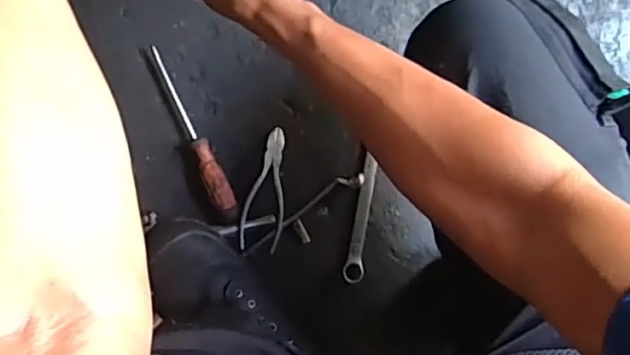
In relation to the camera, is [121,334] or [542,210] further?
[542,210]

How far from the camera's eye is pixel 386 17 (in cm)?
73.1

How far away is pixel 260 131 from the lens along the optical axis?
2.396 feet

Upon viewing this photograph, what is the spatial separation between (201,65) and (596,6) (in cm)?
51.3

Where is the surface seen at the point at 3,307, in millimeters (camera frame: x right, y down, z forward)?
(-126, 53, 235)

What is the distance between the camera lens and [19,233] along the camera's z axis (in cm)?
24.0

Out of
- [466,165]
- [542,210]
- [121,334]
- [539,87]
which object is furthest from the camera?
[539,87]

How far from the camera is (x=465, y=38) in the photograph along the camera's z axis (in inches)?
19.68

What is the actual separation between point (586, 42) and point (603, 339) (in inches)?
12.25

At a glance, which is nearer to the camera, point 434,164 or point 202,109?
point 434,164

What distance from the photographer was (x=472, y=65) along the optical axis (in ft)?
1.603

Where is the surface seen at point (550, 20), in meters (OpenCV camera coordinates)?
(0.204, -0.136, 0.500)

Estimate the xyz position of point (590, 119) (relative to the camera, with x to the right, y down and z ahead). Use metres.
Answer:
(0.222, -0.046, 0.465)

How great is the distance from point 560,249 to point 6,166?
27.2cm

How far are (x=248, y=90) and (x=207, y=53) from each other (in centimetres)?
6.8

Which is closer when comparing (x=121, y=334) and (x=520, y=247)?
(x=121, y=334)

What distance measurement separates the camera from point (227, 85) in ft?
2.374

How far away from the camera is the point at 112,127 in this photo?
28.6 centimetres

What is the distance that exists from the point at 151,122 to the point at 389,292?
0.377m

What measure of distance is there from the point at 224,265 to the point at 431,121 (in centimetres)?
37.0

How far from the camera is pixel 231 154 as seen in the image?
72.5 cm

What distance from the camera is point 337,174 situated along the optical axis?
73.8cm

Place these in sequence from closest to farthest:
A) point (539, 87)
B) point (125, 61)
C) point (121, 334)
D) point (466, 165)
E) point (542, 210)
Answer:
point (121, 334), point (542, 210), point (466, 165), point (539, 87), point (125, 61)
